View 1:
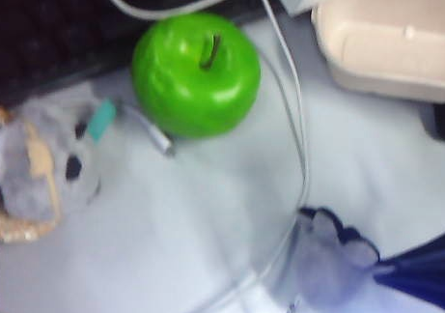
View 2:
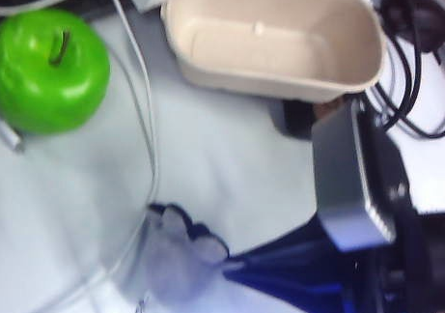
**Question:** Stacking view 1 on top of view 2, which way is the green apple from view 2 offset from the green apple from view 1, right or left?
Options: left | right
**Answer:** left

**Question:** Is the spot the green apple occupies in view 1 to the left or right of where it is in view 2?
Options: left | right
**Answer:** right

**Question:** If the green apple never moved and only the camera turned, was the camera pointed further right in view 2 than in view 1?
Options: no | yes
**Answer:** yes

